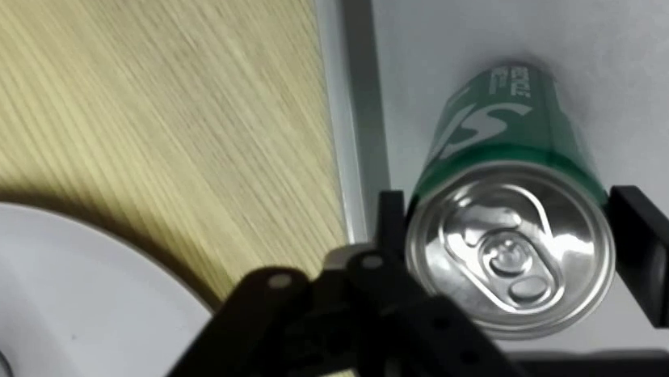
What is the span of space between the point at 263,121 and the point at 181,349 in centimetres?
14.8

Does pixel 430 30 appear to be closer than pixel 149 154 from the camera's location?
Yes

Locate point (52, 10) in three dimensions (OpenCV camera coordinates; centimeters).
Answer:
(-13.0, -8.2, 28.5)

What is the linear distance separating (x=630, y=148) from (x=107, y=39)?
24.0cm

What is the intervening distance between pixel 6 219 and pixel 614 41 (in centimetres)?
31.2

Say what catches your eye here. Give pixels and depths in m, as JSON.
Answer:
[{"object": "lid", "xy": [504, 251], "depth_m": 0.150}]

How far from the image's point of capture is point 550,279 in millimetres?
149

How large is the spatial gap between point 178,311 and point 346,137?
148mm

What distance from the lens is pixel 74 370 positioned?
0.375 metres

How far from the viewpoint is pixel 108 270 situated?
33.6 centimetres

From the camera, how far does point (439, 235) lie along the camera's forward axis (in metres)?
0.154

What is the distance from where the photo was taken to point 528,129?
0.521 ft

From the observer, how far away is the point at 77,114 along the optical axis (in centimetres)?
30.5

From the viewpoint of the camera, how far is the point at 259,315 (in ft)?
0.354

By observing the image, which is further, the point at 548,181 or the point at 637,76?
the point at 637,76

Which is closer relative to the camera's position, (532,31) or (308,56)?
(532,31)

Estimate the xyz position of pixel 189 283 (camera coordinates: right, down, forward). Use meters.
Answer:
(-0.077, 0.051, 0.332)

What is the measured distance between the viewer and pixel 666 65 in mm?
220
